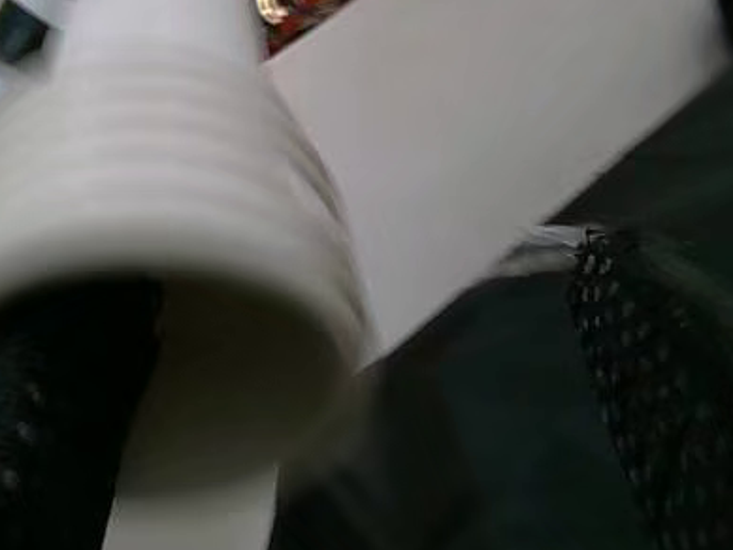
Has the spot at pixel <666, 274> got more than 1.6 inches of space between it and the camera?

Yes

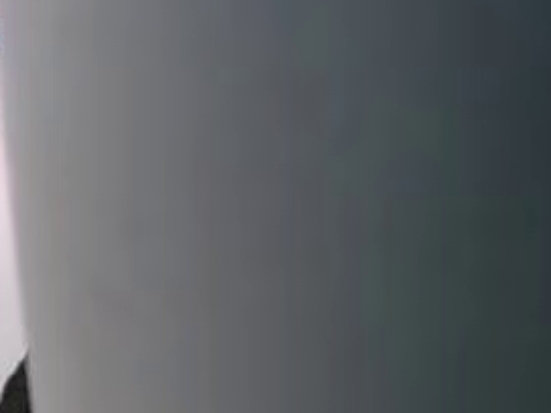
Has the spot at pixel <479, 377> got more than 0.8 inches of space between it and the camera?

Yes

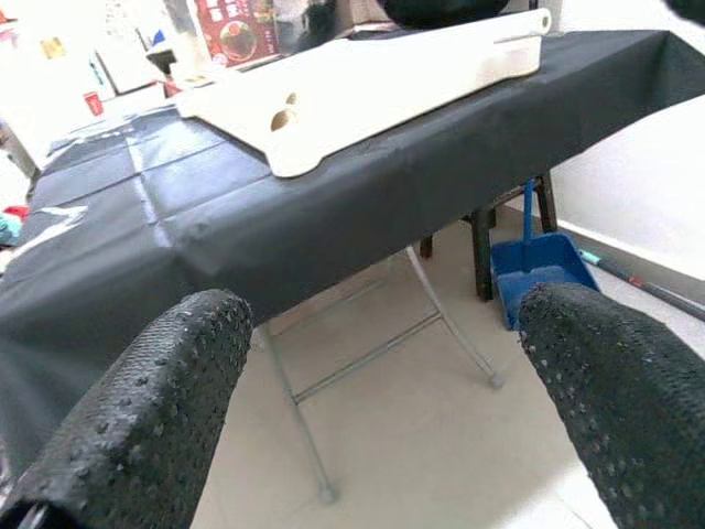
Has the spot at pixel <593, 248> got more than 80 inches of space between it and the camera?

No

